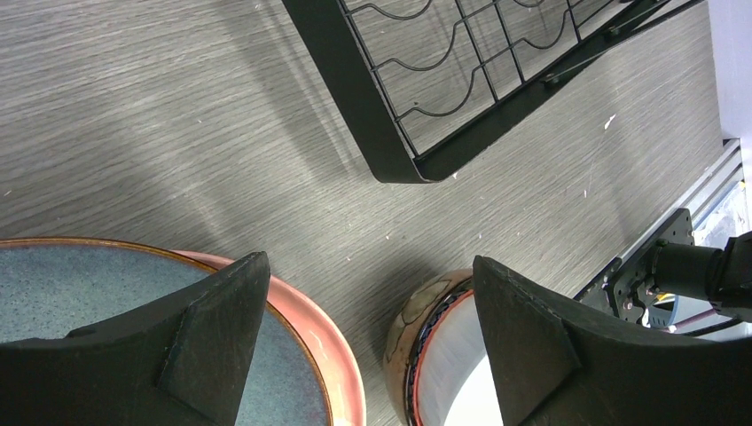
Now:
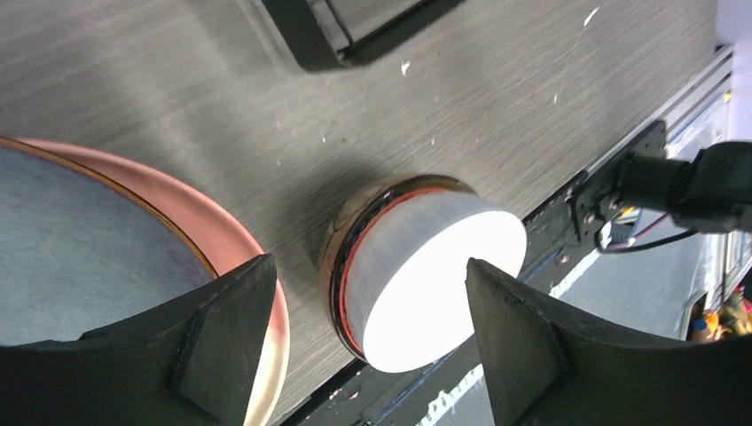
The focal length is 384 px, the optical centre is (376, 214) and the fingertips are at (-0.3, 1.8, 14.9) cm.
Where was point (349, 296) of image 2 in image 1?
[424, 389]
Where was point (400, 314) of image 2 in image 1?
[475, 408]
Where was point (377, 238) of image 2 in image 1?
[450, 332]
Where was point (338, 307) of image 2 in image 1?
[411, 400]
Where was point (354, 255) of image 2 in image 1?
[427, 348]
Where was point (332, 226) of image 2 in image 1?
[402, 320]
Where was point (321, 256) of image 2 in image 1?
[391, 349]
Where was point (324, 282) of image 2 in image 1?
[396, 375]
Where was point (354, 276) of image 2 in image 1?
[428, 369]
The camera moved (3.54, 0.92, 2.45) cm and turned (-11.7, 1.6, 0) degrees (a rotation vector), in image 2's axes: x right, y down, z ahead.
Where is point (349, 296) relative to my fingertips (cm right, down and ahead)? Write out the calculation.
Match in image 1: (424, 389)
Lens distortion: small
With the camera's turn undone = (424, 389) rotated by (11.7, -1.6, 0) degrees = (410, 301)
Shift in x = 410 - 349 = 61 px
Pixels from centre = 410 - 376 = 34 px
Depth = (focal length * move right - pixels from centre * move ahead) / shift = (384 * 3.54 - 34 * 2.45) / 61 = (1359.36 - 83.3) / 61 = 1276.06 / 61 = 20.9 cm
Right of the camera = (x - centre x) * depth / focal length = (349 - 376) * 20.9 / 384 = -1.5 cm
Down from the camera = (y - centre y) * depth / focal length = (296 - 214) * 20.9 / 384 = 4.5 cm
Offset = (right, down, depth) - fingertips = (-1.5, 4.5, 20.9) - (-0.3, 1.8, 14.9) = (-1.2, 2.7, 6.0) cm
Between the fingers? no
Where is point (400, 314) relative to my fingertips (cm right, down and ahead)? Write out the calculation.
Match in image 1: (475, 408)
Lens distortion: small
With the camera's turn undone = (475, 408) rotated by (11.7, -1.6, 0) degrees = (457, 317)
Shift in x = 457 - 400 = 57 px
Pixels from centre = 457 - 376 = 81 px
Depth = (focal length * move right - pixels from centre * move ahead) / shift = (384 * 3.54 - 81 * 2.45) / 57 = (1359.36 - 198.45) / 57 = 1160.91 / 57 = 20.4 cm
Right of the camera = (x - centre x) * depth / focal length = (400 - 376) * 20.4 / 384 = 1.3 cm
Down from the camera = (y - centre y) * depth / focal length = (314 - 214) * 20.4 / 384 = 5.3 cm
Offset = (right, down, depth) - fingertips = (1.3, 5.3, 20.4) - (-0.3, 1.8, 14.9) = (1.6, 3.5, 5.5) cm
Between the fingers? no
